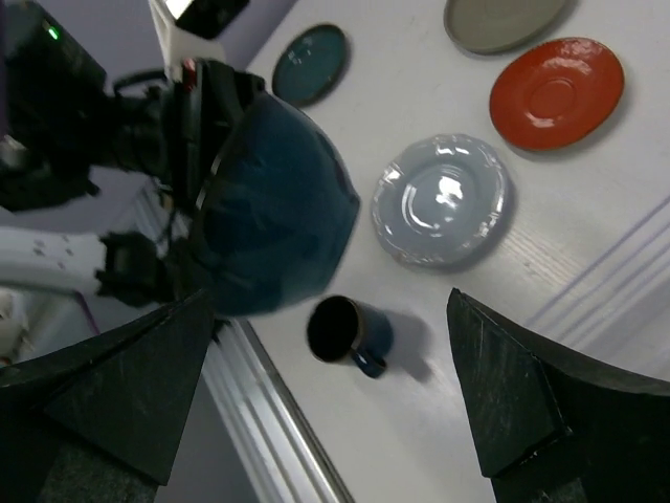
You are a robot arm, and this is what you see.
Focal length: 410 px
To lose sight of the orange-red plate at (557, 93) as quickly as possible by panning, which way should the camera go, left or right?
left
If I flick the orange-red plate at (557, 93) sideways toward whichever left-or-right border of the image is farthest, does it go right or left?
left
